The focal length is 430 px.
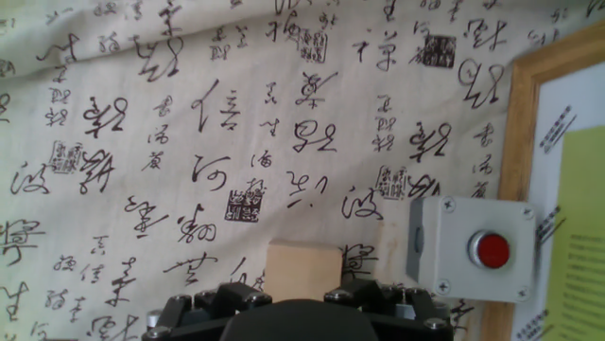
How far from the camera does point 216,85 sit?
40.0 cm

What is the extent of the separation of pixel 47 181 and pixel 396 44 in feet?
1.13

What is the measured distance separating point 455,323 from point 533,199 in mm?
131

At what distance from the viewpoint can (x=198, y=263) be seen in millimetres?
382

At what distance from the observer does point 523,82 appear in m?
0.39

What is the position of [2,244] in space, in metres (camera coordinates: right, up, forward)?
(-0.268, -0.069, 0.379)

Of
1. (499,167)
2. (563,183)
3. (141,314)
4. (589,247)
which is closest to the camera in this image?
(589,247)

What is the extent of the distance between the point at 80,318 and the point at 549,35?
50.6cm

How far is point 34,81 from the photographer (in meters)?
0.39

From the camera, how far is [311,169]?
0.39 m

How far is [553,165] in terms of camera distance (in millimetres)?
351

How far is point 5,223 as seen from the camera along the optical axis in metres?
0.38

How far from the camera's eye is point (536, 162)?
0.37m

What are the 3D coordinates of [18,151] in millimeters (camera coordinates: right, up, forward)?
(-260, 14, 389)

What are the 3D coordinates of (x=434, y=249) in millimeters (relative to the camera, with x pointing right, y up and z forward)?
(97, -62, 320)

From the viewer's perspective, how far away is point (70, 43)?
38.5 cm

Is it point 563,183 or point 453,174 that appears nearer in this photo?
point 563,183

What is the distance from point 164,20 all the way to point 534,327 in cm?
40.4

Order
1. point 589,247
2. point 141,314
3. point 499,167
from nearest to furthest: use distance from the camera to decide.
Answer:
1. point 589,247
2. point 141,314
3. point 499,167

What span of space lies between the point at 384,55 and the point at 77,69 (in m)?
0.29

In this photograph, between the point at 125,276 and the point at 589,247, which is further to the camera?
the point at 125,276

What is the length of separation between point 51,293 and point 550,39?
51.8cm

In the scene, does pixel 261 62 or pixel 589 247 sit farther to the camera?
pixel 261 62
